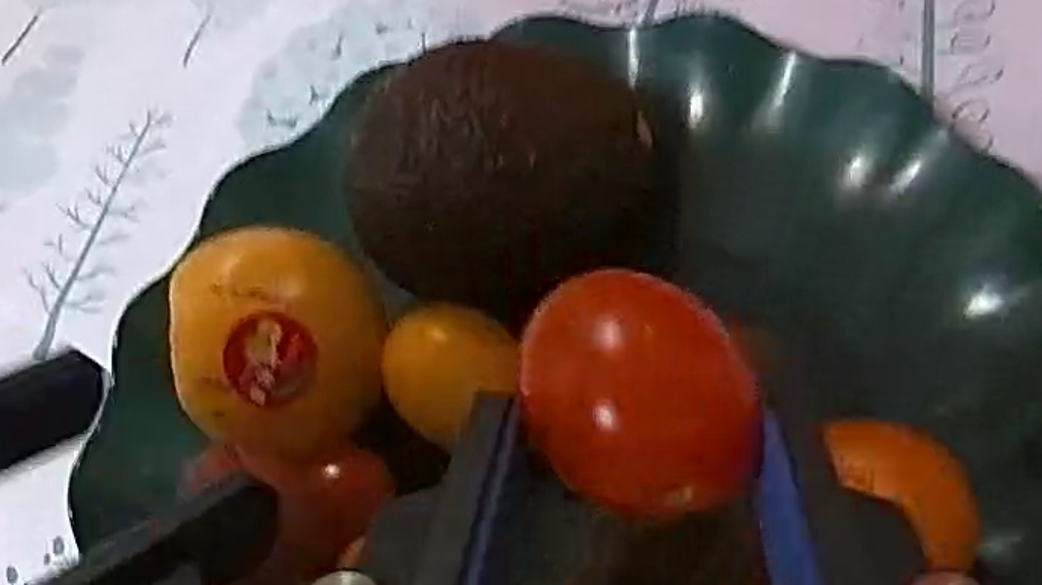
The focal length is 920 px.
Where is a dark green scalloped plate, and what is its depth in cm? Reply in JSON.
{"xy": [899, 261], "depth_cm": 20.7}
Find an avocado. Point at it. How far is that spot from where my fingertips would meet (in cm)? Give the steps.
Where the fingertips would meet: pixel (647, 433), depth ≈ 12.9 cm
Avocado: pixel (504, 166), depth ≈ 18.7 cm
Forward = object depth - fingertip depth = 18.7 - 12.9 = 5.8 cm
Right of the fingertips ≈ -2.9 cm
Down from the fingertips ≈ -3.9 cm
Total distance = √(forward² + right² + down²) = √(5.8² + (-2.9)² + (-3.9)²) = 7.6 cm
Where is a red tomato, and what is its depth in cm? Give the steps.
Position in the image: (638, 397)
Edges: (611, 269), (666, 515)
Size in pixels = √((666 - 611)² + (515 - 269)²) = 252 px
Actual size ≈ 3.3 cm
Depth = focal length × actual size / size in pixels = 920 × 3.3 / 252 = 12.0 cm
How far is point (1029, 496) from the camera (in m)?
0.169
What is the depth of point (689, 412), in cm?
11.2
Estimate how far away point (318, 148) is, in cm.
23.7
